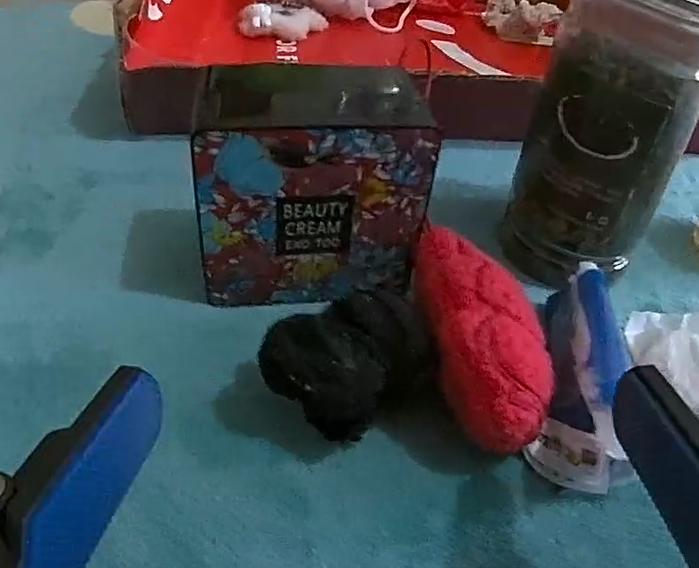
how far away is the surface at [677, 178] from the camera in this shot 10.6 in.
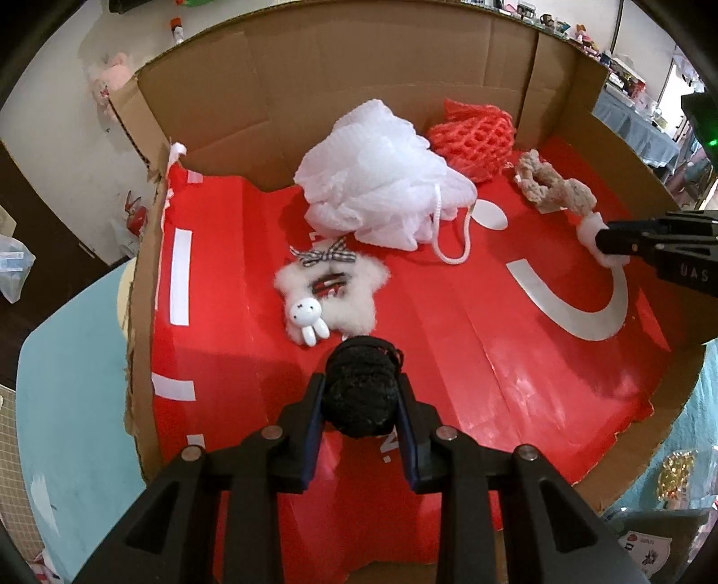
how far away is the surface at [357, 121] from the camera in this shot 4.7 in.
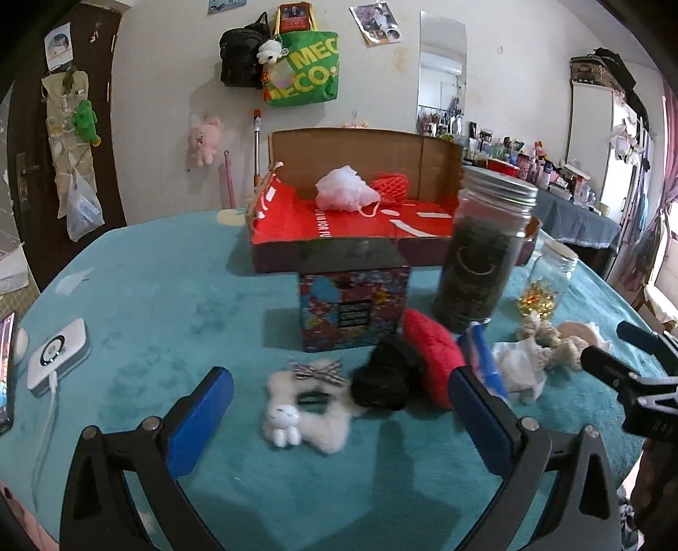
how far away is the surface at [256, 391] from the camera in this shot 5.9 in.
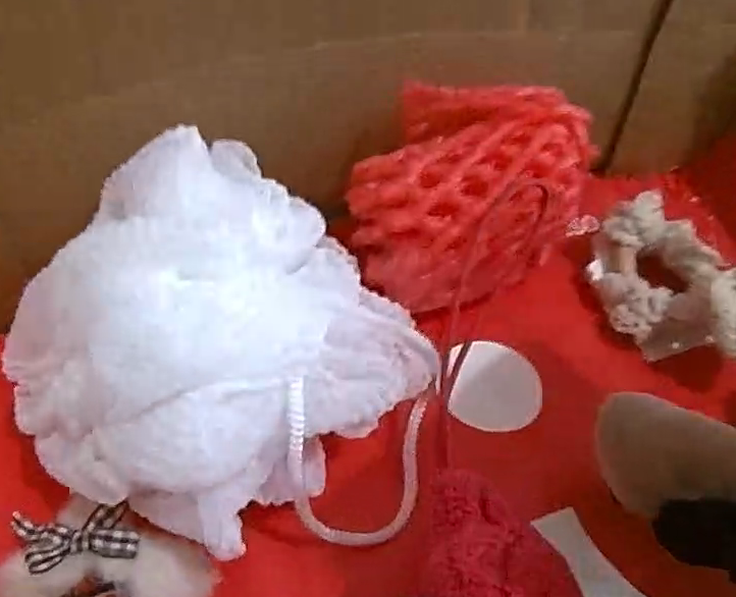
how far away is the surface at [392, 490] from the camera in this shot 6.1 in.
